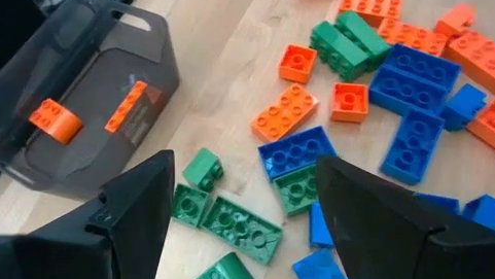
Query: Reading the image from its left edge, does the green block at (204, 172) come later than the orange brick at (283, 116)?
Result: no
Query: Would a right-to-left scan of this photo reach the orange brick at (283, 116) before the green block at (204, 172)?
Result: yes
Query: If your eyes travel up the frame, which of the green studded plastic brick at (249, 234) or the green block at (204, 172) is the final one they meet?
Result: the green block
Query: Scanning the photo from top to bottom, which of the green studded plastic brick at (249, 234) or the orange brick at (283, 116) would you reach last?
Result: the green studded plastic brick
